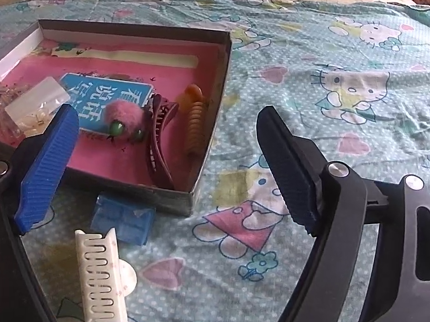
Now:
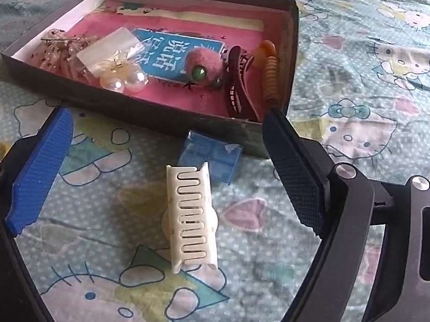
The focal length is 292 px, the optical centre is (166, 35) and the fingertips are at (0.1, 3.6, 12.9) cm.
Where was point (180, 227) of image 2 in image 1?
[89, 289]
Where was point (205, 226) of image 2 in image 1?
[112, 290]
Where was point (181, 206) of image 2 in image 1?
[89, 271]
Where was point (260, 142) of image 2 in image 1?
[175, 204]
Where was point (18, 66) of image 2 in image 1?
out of view
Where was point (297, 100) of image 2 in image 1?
[225, 149]
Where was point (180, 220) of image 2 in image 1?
[89, 283]
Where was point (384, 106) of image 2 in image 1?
[326, 149]
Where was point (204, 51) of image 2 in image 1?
[122, 104]
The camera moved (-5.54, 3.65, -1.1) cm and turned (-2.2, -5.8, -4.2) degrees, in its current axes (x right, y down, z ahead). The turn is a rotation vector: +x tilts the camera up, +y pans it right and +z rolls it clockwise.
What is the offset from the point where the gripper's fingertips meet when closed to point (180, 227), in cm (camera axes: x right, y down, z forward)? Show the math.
Match in image 1: (89, 289)
Lens distortion: too large to triangulate
Depth ≈ 14.7 cm
Right of the camera ≈ 0.8 cm
Down from the camera ≈ 11.5 cm
From the fingertips = (right, down, depth) − fingertips = (0.8, 11.5, 14.7) − (0.1, 3.6, 12.9) = (0.7, 7.9, 1.8) cm
Between the fingers? no
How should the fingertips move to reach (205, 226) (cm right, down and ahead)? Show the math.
Match in image 1: (112, 290)
Lens distortion: too large to triangulate
Depth ≈ 14.6 cm
Right of the camera ≈ 2.3 cm
Down from the camera ≈ 11.4 cm
From the fingertips = (right, down, depth) − fingertips = (2.3, 11.4, 14.6) − (0.1, 3.6, 12.9) = (2.2, 7.8, 1.7) cm
Between the fingers? no
